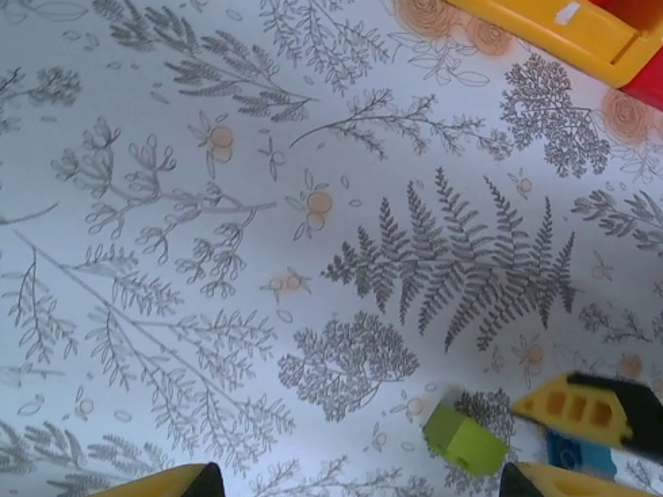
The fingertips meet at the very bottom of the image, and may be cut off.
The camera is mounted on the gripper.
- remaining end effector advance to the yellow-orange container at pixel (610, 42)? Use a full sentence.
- Looking down the gripper's axis, the fingertips are behind the yellow-orange container at pixel (610, 42) by 24.2 centimeters.
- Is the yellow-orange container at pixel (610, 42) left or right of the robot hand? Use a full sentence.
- For alignment with the yellow-orange container at pixel (610, 42), the direction of travel is right.
